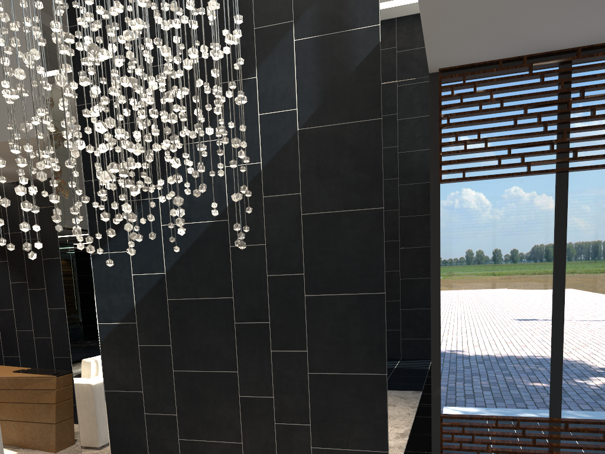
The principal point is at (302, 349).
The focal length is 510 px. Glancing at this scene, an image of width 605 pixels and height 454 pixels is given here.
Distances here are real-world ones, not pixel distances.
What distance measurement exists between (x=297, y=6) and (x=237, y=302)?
6.52ft

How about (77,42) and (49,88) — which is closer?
(77,42)

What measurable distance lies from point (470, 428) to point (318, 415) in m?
1.05

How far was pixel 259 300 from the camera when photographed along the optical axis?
3.70 m

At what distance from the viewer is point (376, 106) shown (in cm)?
327

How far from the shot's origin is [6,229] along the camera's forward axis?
5.86 m

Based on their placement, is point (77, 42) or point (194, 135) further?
point (77, 42)

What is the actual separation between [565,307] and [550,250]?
358 mm

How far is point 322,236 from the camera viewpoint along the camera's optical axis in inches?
138

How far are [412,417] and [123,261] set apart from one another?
2495 mm

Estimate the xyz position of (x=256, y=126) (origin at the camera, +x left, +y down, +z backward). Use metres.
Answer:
(0.32, -1.54, -3.52)

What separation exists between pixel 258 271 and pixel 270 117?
105 centimetres

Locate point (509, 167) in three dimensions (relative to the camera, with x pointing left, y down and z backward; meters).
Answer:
(-1.23, -1.08, -3.03)

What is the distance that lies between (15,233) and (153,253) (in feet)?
9.66

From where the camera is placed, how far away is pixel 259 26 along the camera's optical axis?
3409 mm

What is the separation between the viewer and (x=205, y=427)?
13.1 feet

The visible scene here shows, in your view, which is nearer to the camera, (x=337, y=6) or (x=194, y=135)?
(x=194, y=135)

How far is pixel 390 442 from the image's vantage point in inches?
141

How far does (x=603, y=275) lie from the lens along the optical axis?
120 inches

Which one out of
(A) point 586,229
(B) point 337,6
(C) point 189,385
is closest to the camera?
(A) point 586,229

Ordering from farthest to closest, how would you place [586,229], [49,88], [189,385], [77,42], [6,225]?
[6,225] > [189,385] > [586,229] > [49,88] > [77,42]

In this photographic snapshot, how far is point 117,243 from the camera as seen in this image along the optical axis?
3.98 metres

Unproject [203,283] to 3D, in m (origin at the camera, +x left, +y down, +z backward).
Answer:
(0.74, -0.49, -3.81)
